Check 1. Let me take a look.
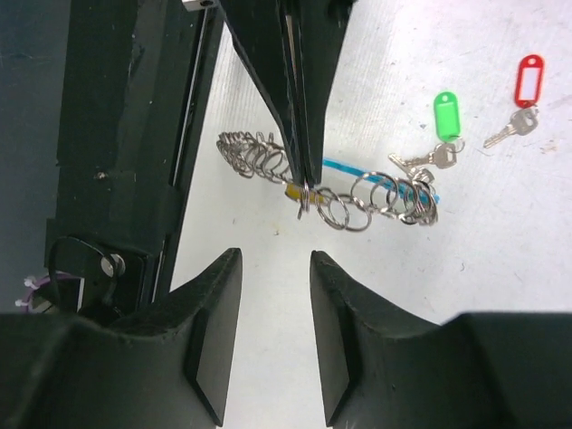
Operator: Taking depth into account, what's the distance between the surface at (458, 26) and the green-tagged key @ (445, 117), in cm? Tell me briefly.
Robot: 8.4 centimetres or so.
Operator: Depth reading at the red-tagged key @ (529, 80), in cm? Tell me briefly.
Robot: Estimated at 34.5 centimetres.
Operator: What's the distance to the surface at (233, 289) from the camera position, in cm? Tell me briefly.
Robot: Around 13.0 centimetres.
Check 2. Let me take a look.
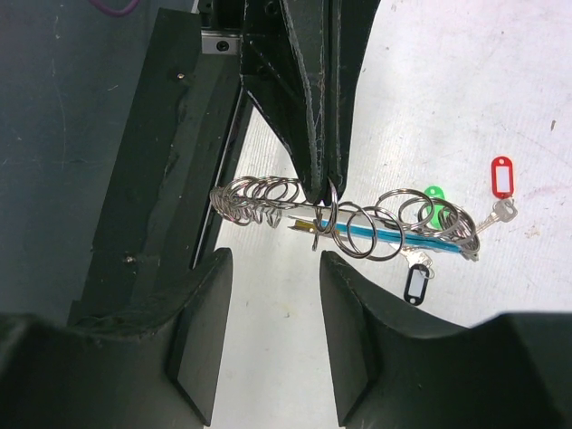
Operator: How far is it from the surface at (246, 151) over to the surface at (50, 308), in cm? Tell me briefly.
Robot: Roughly 32.5 centimetres.
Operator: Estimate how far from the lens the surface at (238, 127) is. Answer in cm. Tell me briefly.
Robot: I'd estimate 44.8 centimetres.
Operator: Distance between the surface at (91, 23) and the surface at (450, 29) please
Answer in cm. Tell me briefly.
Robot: Estimated: 46.9 centimetres.
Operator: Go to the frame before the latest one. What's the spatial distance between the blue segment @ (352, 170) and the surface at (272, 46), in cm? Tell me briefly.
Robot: Approximately 27.3 centimetres.
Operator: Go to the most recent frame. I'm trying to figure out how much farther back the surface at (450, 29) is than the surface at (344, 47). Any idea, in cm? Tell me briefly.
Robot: Depth difference is 30.0 centimetres.
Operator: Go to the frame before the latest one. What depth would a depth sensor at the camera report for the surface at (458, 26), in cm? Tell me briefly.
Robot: Roughly 33.9 centimetres.
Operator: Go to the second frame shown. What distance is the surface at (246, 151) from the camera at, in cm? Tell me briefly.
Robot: I'd say 44.4 centimetres.
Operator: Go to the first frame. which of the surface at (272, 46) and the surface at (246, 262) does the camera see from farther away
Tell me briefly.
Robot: I think the surface at (246, 262).
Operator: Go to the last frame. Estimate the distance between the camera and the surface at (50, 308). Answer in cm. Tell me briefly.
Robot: Approximately 45.4 centimetres.
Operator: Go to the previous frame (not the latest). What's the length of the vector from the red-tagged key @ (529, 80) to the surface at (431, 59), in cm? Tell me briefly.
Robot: Estimated: 9.6 centimetres.
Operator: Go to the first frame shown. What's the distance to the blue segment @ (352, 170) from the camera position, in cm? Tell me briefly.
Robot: It's 37.9 centimetres away.
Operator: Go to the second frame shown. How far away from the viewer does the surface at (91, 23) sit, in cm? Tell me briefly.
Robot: Looks like 48.0 centimetres.
